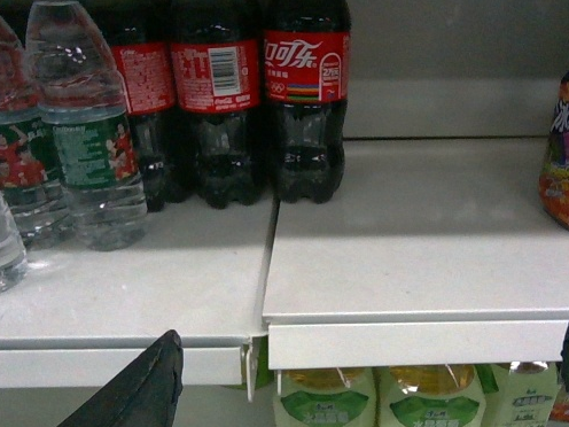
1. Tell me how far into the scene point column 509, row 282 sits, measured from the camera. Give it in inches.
13.1
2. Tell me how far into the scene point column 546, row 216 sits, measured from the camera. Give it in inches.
16.3
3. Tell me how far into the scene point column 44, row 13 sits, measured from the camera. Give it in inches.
13.6
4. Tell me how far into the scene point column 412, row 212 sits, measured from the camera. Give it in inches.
17.2
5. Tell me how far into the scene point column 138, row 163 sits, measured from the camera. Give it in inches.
17.6
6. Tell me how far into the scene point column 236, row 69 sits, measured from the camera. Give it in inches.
16.2
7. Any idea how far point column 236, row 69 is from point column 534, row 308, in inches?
12.2
